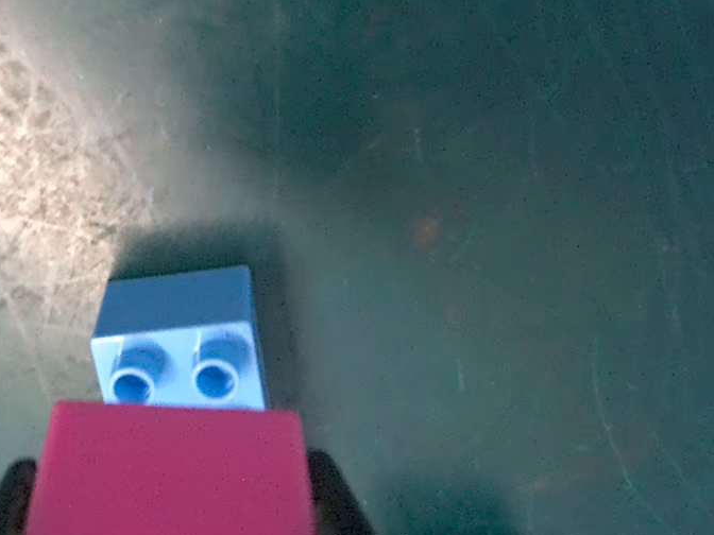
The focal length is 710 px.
[INFO] Euclidean the point at (150,7)–the point at (451,99) (centimeters): 6.0
[INFO] farther from lens, the point at (150,7) or the point at (410,292): point at (410,292)
[INFO] line length the point at (11,264) to the point at (492,265) (centimeters): 10.2
